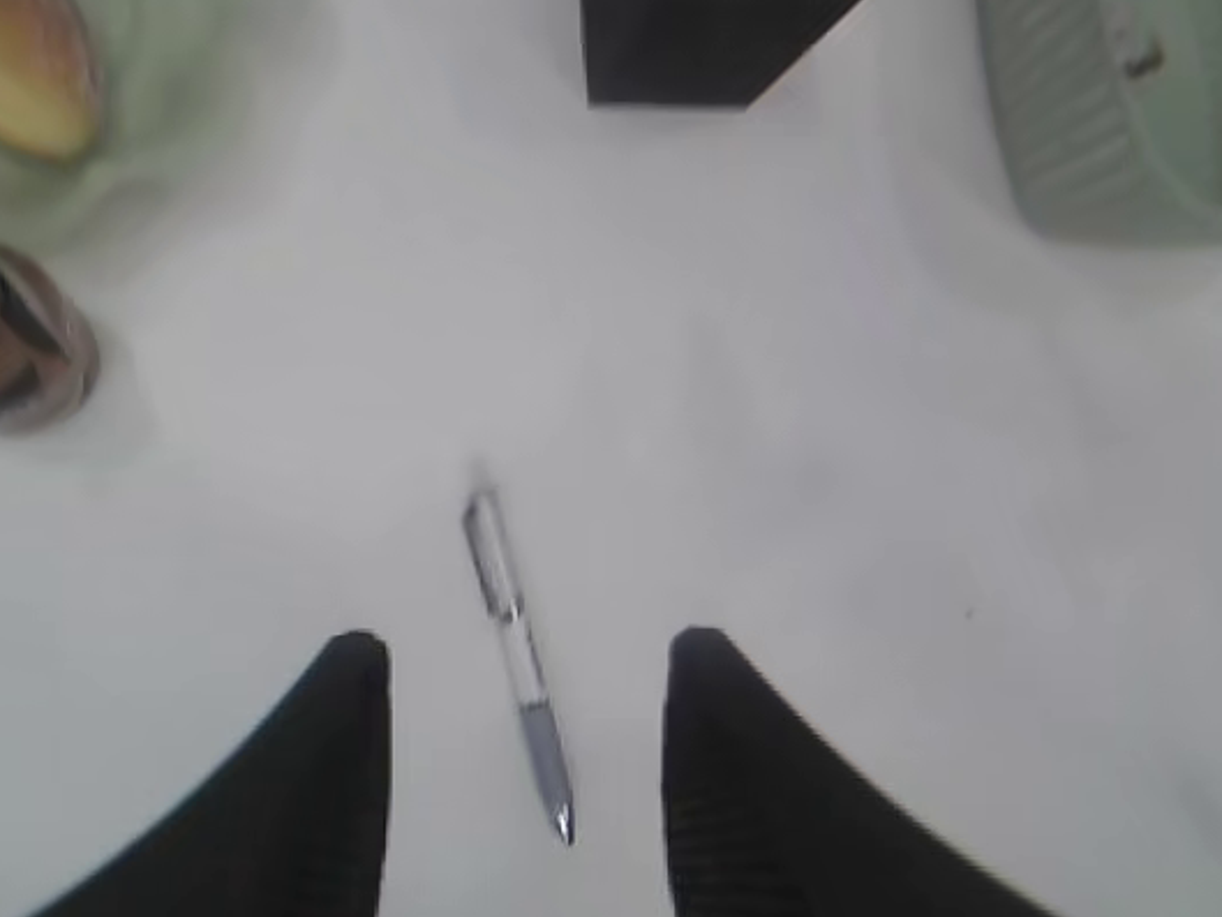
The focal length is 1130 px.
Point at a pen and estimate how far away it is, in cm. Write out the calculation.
Pixel: (502, 592)
Opposite edges: (473, 486), (568, 844)
Span in pixels = √((568 − 473)² + (844 − 486)²) = 370 px
True span ≈ 13.8 cm
Distance = focal length × true span / span in pixels = 1130 × 13.8 / 370 = 42.1 cm
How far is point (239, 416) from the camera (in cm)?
42.9
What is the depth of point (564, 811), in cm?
42.7
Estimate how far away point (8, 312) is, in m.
0.315
